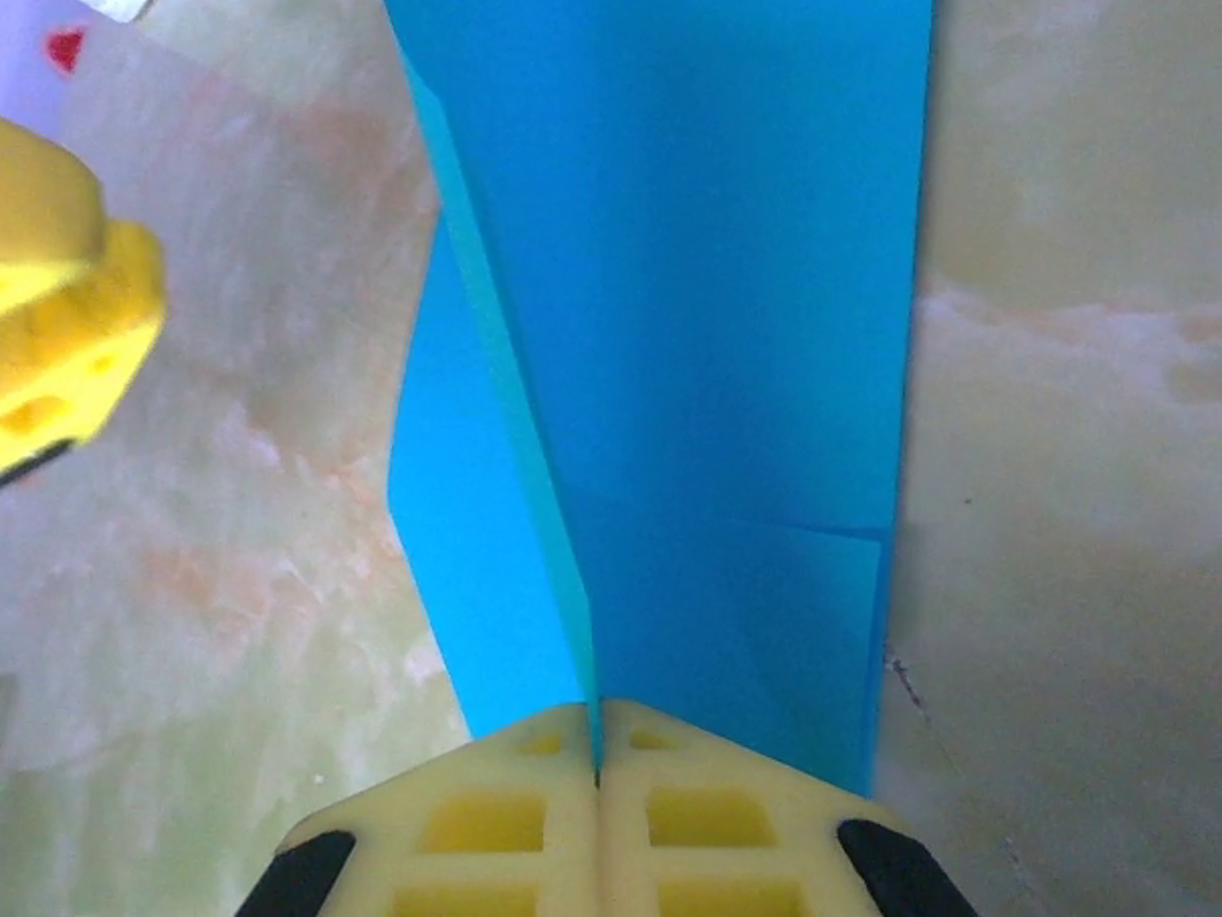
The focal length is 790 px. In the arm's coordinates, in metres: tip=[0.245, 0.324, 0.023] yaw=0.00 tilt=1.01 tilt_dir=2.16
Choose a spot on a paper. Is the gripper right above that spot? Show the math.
Paper: at (718, 291)
Where the gripper would land: (655, 738)
Gap right in the image ≈ 0.017 m
Gap up in the image ≈ 0.057 m
Image right, in the arm's axes = (cos(yaw), sin(yaw)) = (cos(0.00), sin(0.00)) = (1.000, 0.000)
Image up, in the arm's axes = (-sin(yaw), cos(yaw)) = (0.000, 1.000)
Move = gap right × image right + gap up × image up = 0.017 × (1.000, 0.000) + 0.057 × (0.000, 1.000) = (0.017, 0.057) m
Goal = tip + move = (0.245, 0.324) + (0.017, 0.057) = (0.262, 0.381) m
Length of the move = √(0.017² + 0.057²) = 0.059 m
Lined up (within 0.02 m)? 0.059 ≥ 0.02, so no
